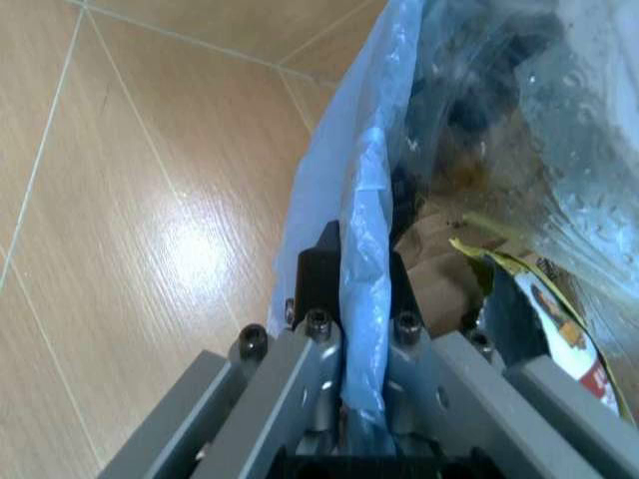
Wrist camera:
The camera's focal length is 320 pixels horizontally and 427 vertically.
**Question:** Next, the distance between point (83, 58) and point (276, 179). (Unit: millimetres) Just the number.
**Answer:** 209

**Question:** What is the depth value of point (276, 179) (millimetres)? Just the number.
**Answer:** 327

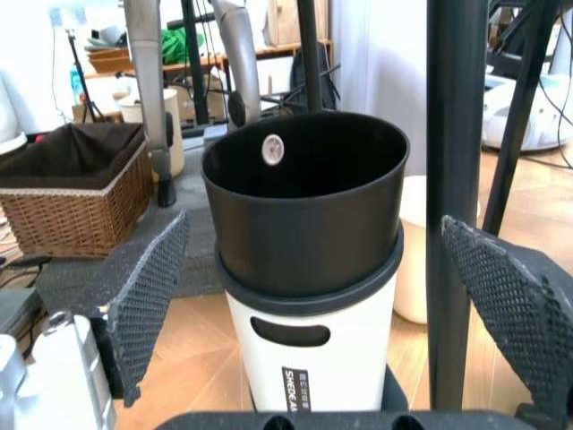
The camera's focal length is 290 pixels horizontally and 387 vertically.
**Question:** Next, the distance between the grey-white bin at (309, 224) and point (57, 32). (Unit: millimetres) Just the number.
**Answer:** 2726

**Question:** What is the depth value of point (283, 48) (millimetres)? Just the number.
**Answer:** 2138

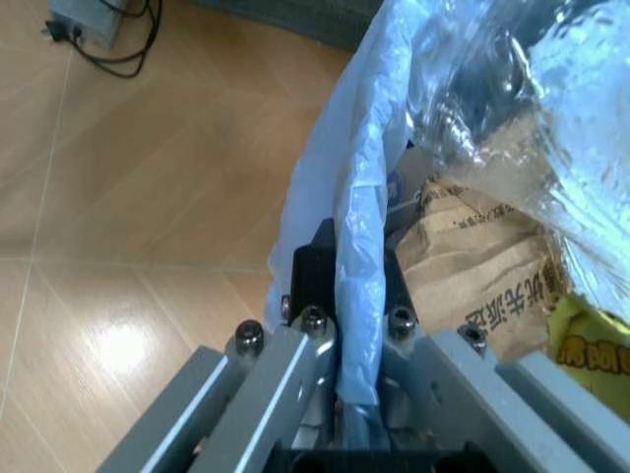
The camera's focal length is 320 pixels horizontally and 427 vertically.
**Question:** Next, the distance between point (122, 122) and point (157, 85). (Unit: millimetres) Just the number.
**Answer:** 121

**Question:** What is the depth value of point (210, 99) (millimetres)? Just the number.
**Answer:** 893

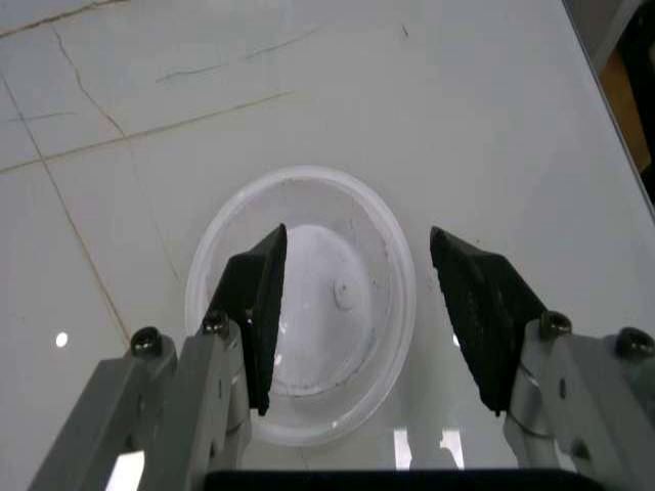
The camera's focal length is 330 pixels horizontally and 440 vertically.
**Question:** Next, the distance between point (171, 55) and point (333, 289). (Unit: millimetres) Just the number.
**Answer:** 183

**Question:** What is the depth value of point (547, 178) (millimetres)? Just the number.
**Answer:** 179

